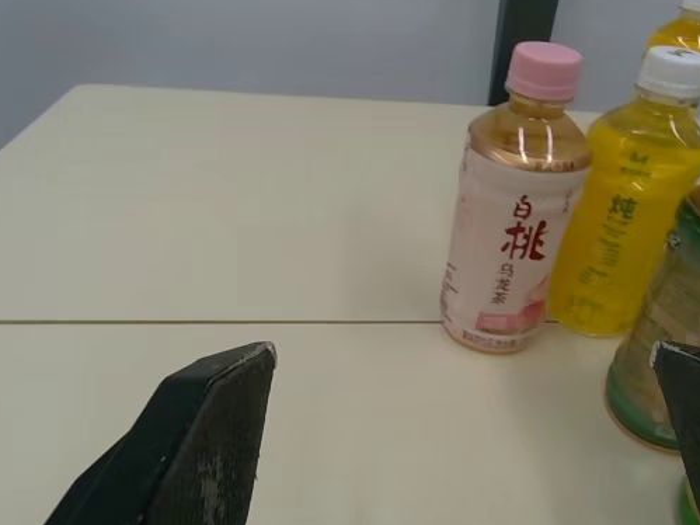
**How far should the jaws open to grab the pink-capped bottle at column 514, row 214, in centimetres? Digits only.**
5.5

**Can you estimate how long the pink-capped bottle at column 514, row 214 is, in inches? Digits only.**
6.2

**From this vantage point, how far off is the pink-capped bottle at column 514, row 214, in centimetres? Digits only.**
25.7

